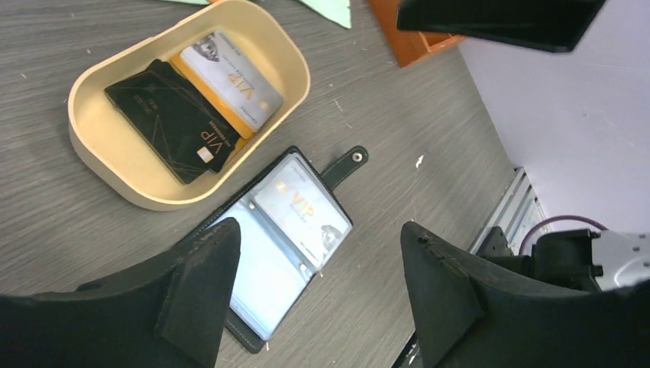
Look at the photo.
For the quickest grab of the tan tray at (111, 149), should the gripper parked at the left or right edge of the picture be used? Format: JSON
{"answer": "left"}
If the arm carries something sideways from the black card at (170, 113) to the silver VIP card at (294, 199), which direction does it move across the picture, left or right? Format: JSON
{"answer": "right"}
Pushing it away from the image centre, which direction does the tan tray at (111, 149) go: right or left? Format: JSON
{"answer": "left"}
If the image were wrongly displayed as its mirror image, which way would one look from the black card at (170, 113) to find the silver VIP card at (294, 199), left or right? Format: JSON
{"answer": "left"}
